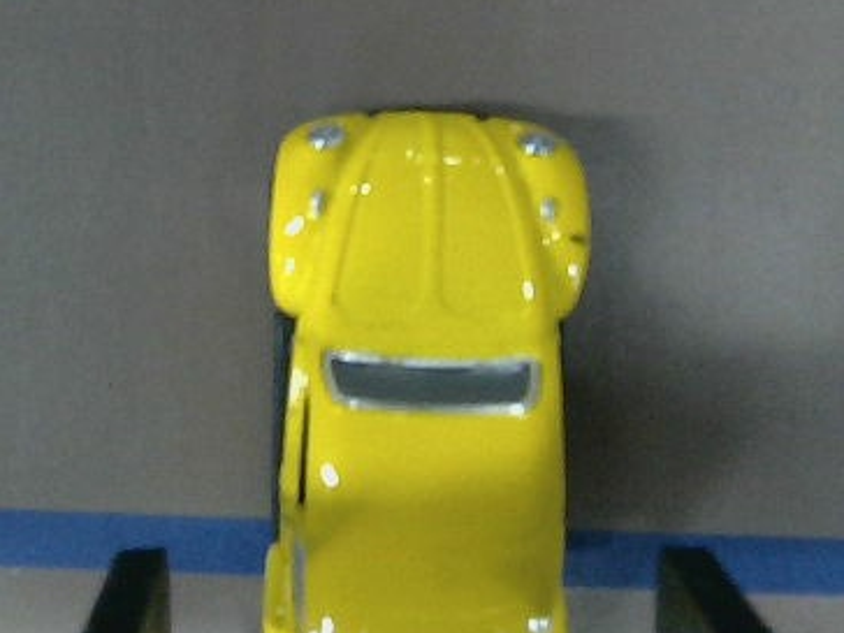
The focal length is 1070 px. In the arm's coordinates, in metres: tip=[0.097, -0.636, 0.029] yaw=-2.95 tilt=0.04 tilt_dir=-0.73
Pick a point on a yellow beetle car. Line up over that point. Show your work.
Yellow beetle car: pixel (427, 230)
Going straight down, the gripper lands at: (420, 586)
Error right in the image ~ 0.001 m
Error up in the image ~ 0.053 m
Image right, in the arm's axes = (cos(yaw), sin(yaw)) = (cos(-2.95), sin(-2.95)) = (-0.982, -0.190)
Image up, in the arm's axes = (-sin(yaw), cos(yaw)) = (0.190, -0.982)
Move = error right * image right + error up * image up = 0.001 * (-0.982, -0.190) + 0.053 * (0.190, -0.982) = (0.009, -0.052) m
New position = tip + move = (0.097, -0.636) + (0.009, -0.052) = (0.106, -0.688) m
Distance to move = sqrt(0.009**2 + (-0.052)**2) = 0.053 m
Lined up before moving (within 0.02 m)? 0.053 >= 0.02, so no
